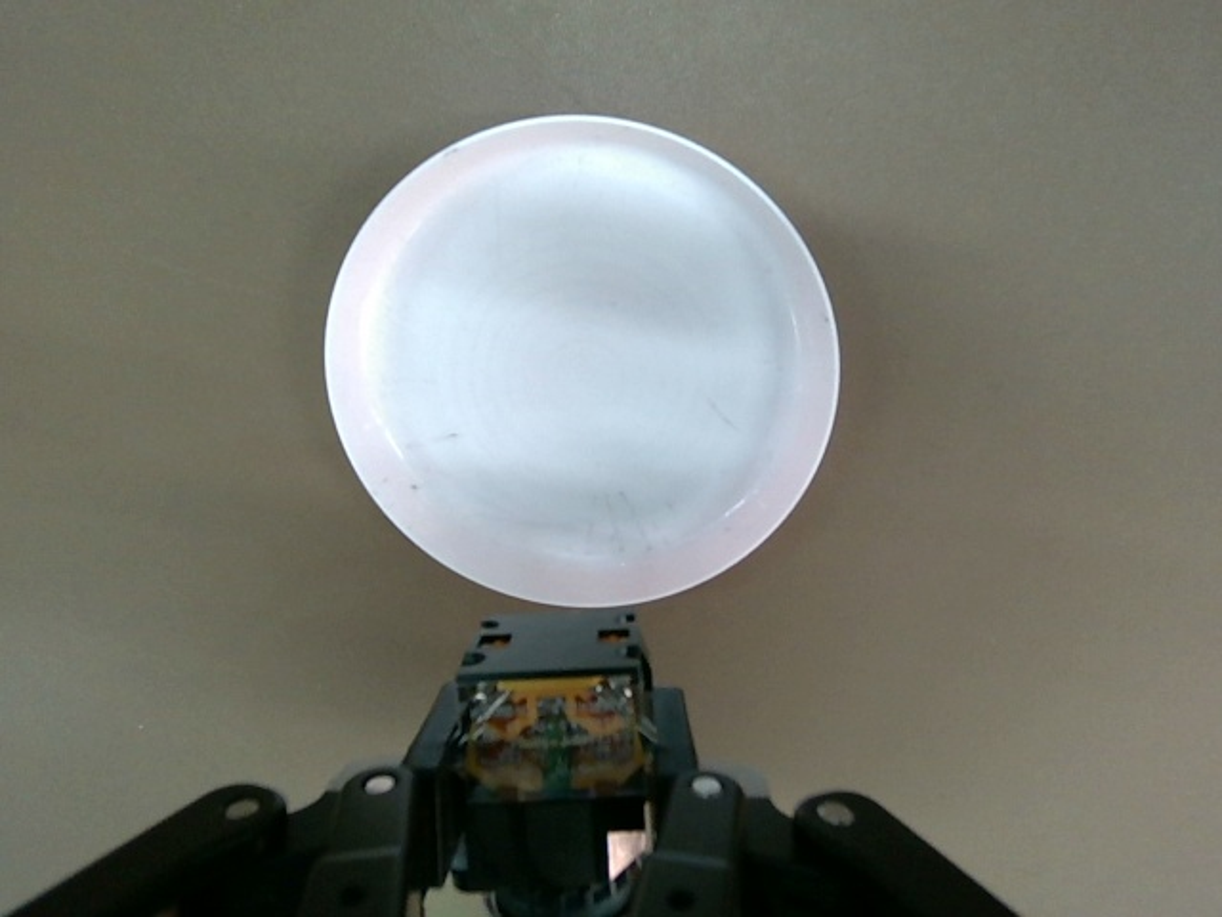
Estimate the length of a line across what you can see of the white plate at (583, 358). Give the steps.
Physical size ~ 18.4 cm
Opposite edges: (327, 362), (837, 362)
Size in the image = 837 - 327 = 510 px
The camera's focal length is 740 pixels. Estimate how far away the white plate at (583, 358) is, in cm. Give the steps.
Distance = focal length * physical size / size in the image = 740 * 18.4 / 510 = 26.7 cm
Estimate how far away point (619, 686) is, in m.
0.13
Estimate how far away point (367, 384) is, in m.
0.28
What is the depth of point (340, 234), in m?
0.27
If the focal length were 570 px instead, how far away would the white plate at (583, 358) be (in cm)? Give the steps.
Distance = focal length * physical size / size in the image = 570 * 18.4 / 510 = 20.6 cm
